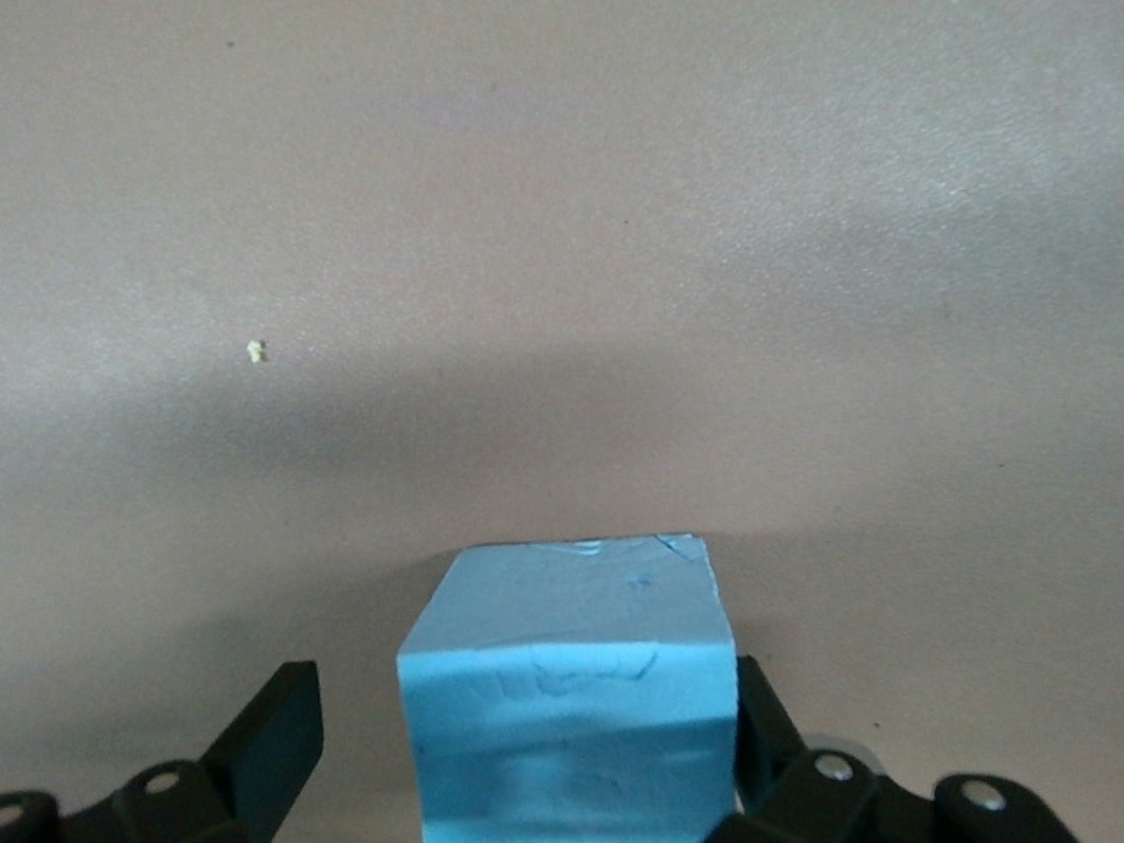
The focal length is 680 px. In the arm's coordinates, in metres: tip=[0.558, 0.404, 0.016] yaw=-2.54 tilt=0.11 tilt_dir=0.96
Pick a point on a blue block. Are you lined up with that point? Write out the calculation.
Blue block: at (568, 671)
Where the gripper would land: (521, 671)
Offset right in the picture ≈ 0.015 m
Offset up in the picture ≈ 0.024 m
Picture right, in the arm's axes = (cos(yaw), sin(yaw)) = (cos(-2.54), sin(-2.54)) = (-0.824, -0.566)
Picture up, in the arm's axes = (-sin(yaw), cos(yaw)) = (0.566, -0.824)
Move = offset right · picture right + offset up · picture up = 0.015 · (-0.824, -0.566) + 0.024 · (0.566, -0.824) = (0.001, -0.028) m
Goal = tip + move = (0.558, 0.404) + (0.001, -0.028) = (0.559, 0.376) m
Length of the move = √(0.001² + (-0.028)²) = 0.028 m
Lined up (within 0.02 m)? 0.028 ≥ 0.02, so no
